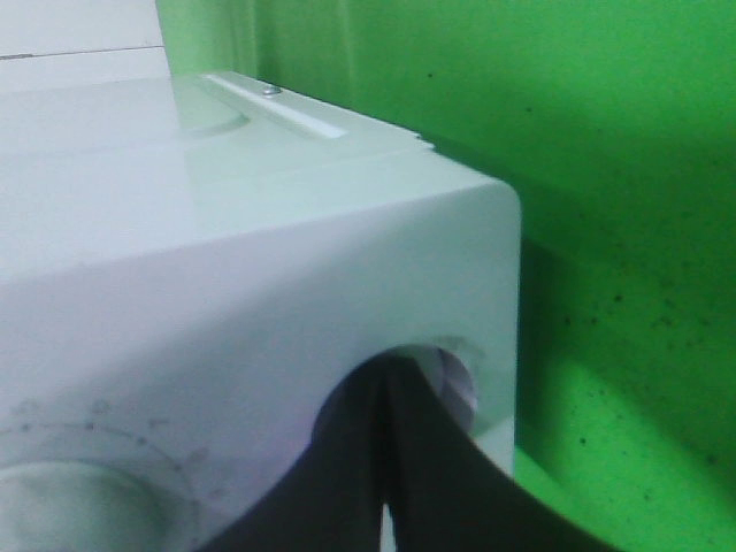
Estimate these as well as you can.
### 20 cm: is the round door button at pixel x=457, y=378 farther than that from the camera? True or false?
False.

### Is point x=519, y=416 nearer to the camera than point x=468, y=255, or the other way round?
Point x=468, y=255.

### Say the depth of point x=143, y=518. Measure in cm.
9.0 cm.

